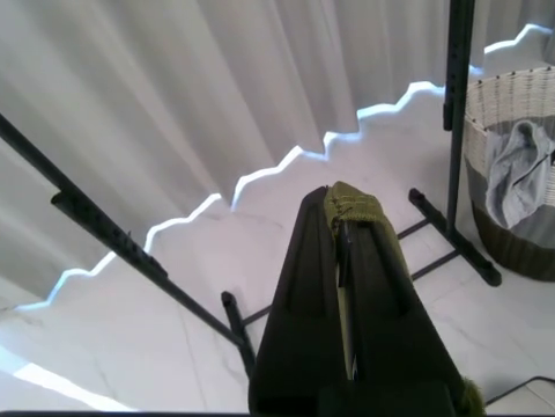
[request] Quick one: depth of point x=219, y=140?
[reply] 1390 mm
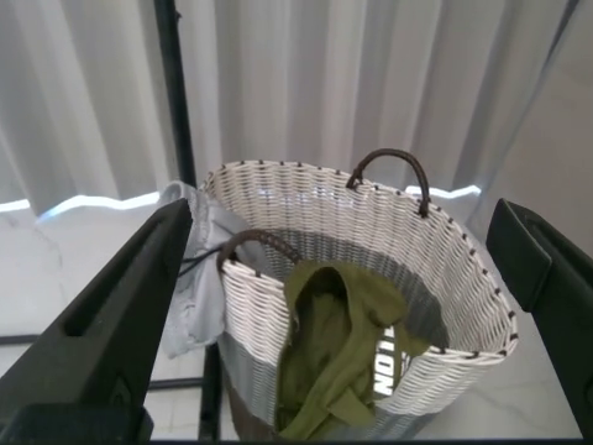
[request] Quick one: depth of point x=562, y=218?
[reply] 1019 mm
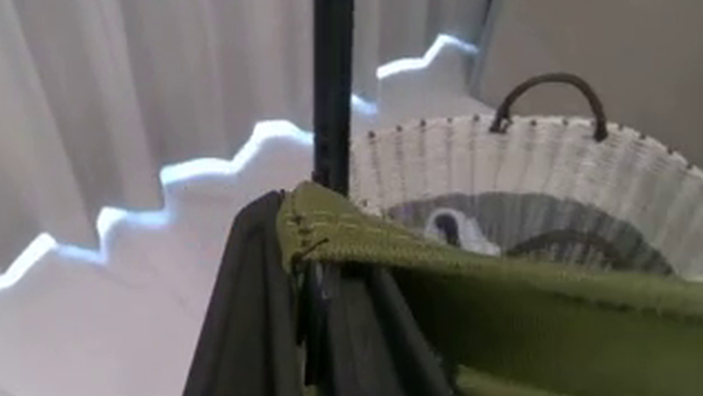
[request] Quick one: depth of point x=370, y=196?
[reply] 1101 mm
